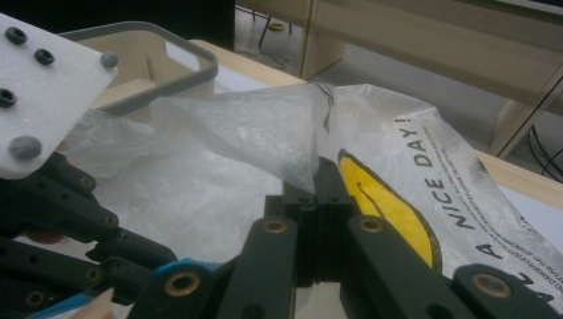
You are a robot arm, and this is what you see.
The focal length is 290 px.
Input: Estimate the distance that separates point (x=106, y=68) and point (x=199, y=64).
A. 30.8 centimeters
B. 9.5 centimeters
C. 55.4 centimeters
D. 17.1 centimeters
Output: A. 30.8 centimeters
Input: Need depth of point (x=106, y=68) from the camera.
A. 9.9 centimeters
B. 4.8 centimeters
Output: A. 9.9 centimeters
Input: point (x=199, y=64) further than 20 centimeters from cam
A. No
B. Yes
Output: B. Yes
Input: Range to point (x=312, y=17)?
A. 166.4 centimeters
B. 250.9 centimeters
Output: A. 166.4 centimeters
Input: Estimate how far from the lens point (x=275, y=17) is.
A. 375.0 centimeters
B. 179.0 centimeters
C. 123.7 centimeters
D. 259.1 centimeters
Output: B. 179.0 centimeters
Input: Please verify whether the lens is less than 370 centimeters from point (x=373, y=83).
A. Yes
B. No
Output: A. Yes
